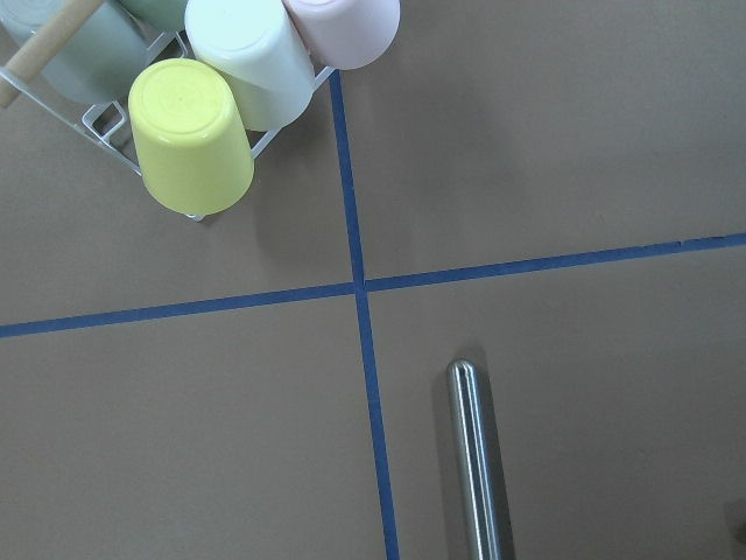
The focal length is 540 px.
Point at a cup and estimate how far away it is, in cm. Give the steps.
Location: (195, 160)
Opposite edges: (170, 60), (209, 214)
Apparent span = √((209 − 170)² + (214 − 60)²) = 159 px
Real span ≈ 9.8 cm
Depth = focal length × real span / apparent span = 540 × 9.8 / 159 = 33.3 cm
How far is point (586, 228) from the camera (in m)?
0.45
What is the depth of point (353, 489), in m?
0.43
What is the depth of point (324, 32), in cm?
33.8
